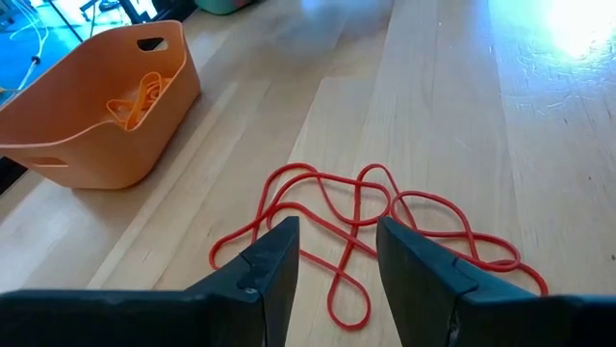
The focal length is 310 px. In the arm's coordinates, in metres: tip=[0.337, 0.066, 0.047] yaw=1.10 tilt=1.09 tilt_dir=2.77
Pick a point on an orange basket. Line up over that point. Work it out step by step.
Orange basket: pixel (91, 110)
Where the gripper would land: (355, 293)
Gap right in the image ≈ -0.219 m
Gap up in the image ≈ 0.172 m
Image right, in the arm's axes = (cos(yaw), sin(yaw)) = (cos(1.10), sin(1.10)) = (0.454, 0.891)
Image up, in the arm's axes = (-sin(yaw), cos(yaw)) = (-0.891, 0.454)
Move = gap right × image right + gap up × image up = -0.219 × (0.454, 0.891) + 0.172 × (-0.891, 0.454) = (-0.253, -0.117) m
Target = tip + move = (0.337, 0.066) + (-0.253, -0.117) = (0.084, -0.051) m
Length of the move = √((-0.253)² + (-0.117)²) = 0.279 m
Lined up before moving (within 0.02 m)? 0.279 ≥ 0.02, so no
